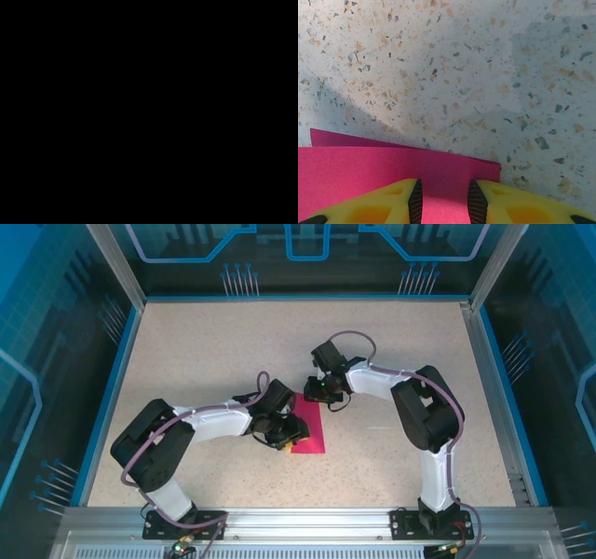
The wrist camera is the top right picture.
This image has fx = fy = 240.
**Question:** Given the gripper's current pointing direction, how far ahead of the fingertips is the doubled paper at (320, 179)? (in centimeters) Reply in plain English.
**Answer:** Measured along the approach axis, the fingertips are short of the doubled paper at (320, 179) by 2.0 centimeters.

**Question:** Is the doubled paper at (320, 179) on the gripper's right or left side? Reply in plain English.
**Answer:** The doubled paper at (320, 179) lies to the gripper's left.

